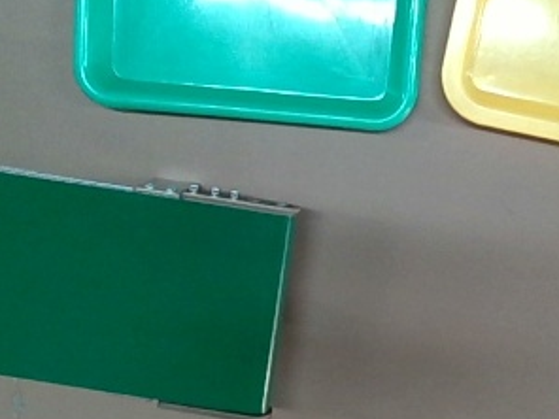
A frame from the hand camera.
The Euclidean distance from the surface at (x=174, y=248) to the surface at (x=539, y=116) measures 28.1 centimeters.
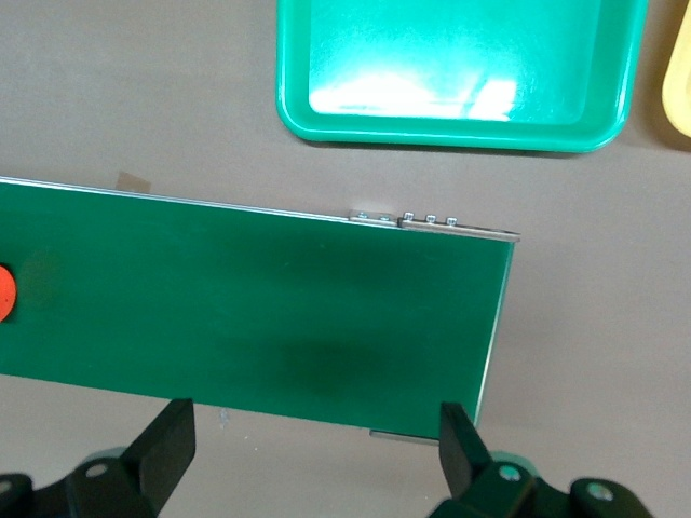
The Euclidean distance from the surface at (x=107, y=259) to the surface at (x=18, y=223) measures 6.8 centimeters.
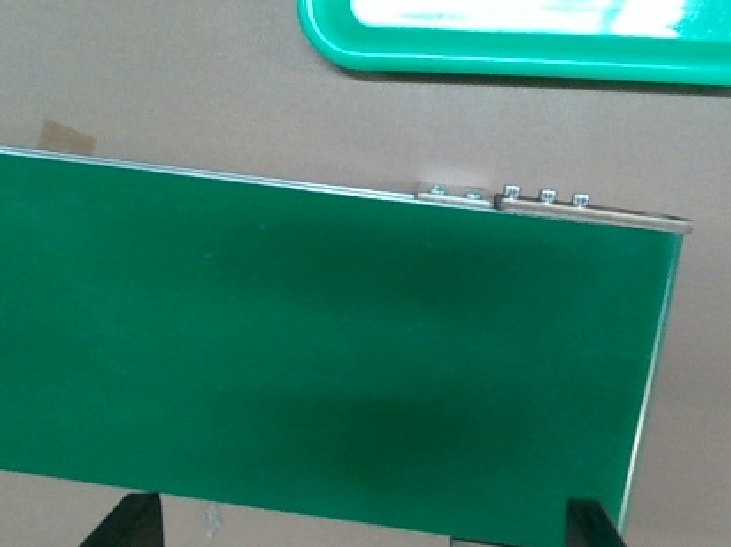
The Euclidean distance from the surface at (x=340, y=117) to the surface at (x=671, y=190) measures 17.0 centimeters.
